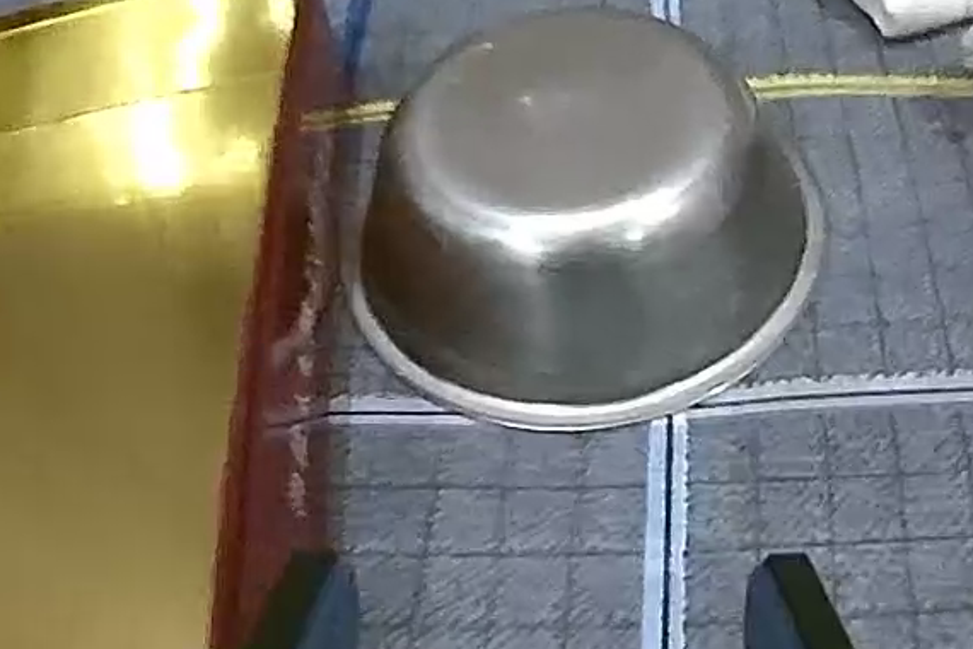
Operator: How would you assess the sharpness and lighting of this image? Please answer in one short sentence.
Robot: The image is somewhat soft, with bright glare on the shiny surfaces.
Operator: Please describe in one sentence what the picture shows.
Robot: An upside-down metal bowl rests on a grey checked fabric beside a shiny gold-coloured surface with a dark red edge, with two dark gripper fingers visible at the bottom.
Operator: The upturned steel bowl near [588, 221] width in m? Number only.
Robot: 0.115
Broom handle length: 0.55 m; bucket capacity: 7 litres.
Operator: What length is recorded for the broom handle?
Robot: 0.55 m
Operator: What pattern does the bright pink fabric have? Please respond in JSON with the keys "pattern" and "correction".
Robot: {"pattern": "a grid of dark lines", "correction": "The fabric is grey, not bright pink."}
